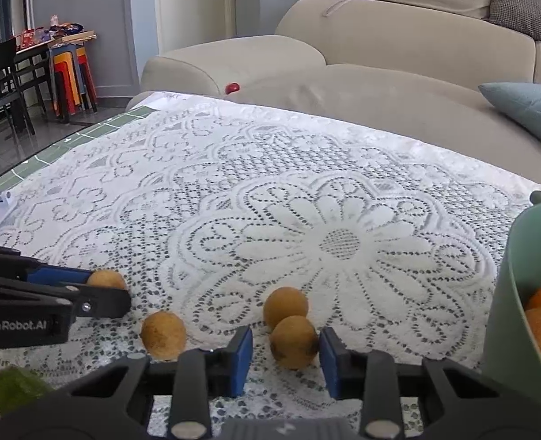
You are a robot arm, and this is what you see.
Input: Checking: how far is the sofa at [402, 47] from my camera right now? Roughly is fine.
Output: 97cm
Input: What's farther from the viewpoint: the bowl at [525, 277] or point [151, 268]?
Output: point [151, 268]
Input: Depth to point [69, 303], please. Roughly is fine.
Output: 12cm
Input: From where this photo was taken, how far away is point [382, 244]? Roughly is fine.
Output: 24cm
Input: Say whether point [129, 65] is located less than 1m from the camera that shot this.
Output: no
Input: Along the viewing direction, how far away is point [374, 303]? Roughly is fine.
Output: 20cm
